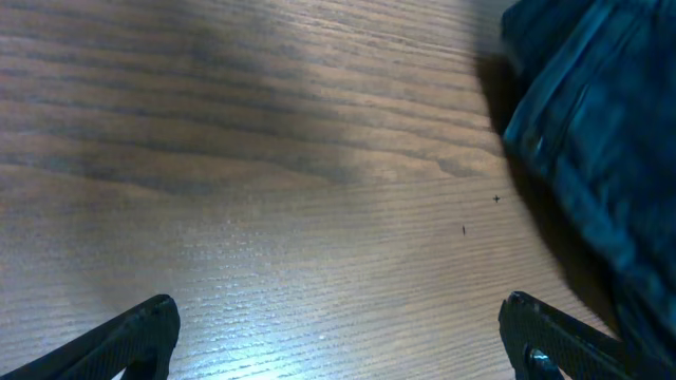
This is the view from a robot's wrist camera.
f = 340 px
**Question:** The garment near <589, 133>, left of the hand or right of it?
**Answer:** right

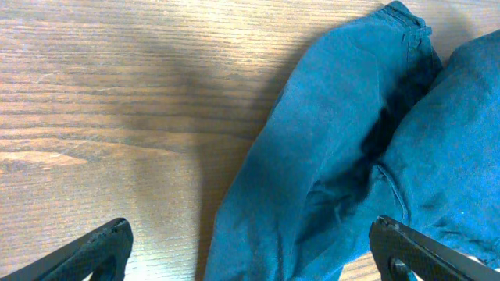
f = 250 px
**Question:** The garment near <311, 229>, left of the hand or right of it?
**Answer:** right

